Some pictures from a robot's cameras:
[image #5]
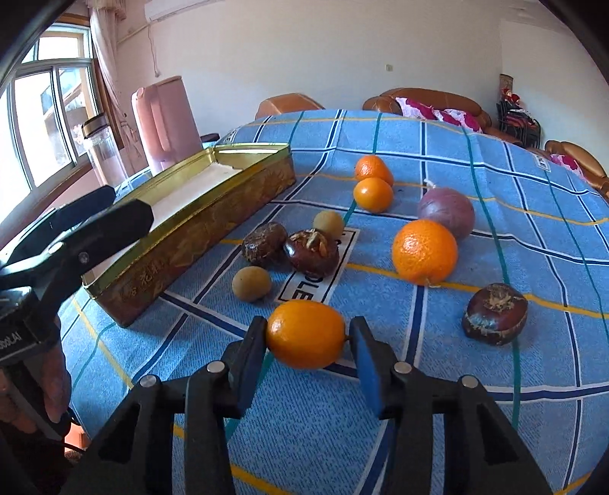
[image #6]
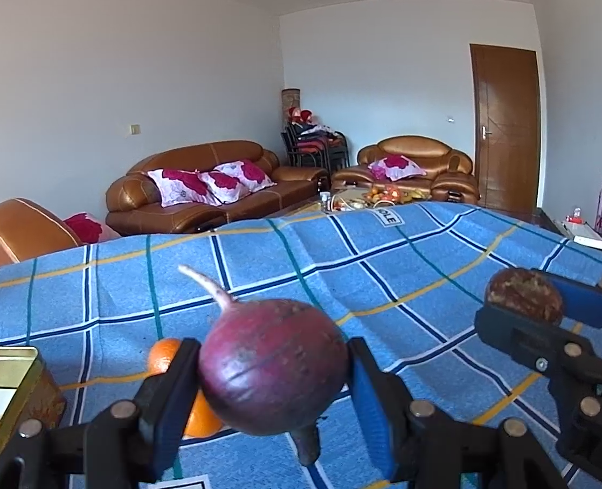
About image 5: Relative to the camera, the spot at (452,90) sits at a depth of 207.3 cm.
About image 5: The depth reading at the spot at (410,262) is 13.8 cm.
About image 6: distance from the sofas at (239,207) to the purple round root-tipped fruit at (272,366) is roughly 242.8 cm
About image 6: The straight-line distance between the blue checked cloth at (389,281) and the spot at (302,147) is 376.8 cm.
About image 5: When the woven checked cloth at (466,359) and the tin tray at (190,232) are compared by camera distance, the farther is the tin tray.
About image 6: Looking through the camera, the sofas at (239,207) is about 245.2 cm away.
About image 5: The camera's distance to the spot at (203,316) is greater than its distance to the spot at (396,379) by 8.7 cm.
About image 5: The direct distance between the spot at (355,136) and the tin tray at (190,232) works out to 29.9 cm.
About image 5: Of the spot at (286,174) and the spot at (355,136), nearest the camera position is the spot at (286,174).
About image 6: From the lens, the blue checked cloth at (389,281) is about 35.0 cm away.
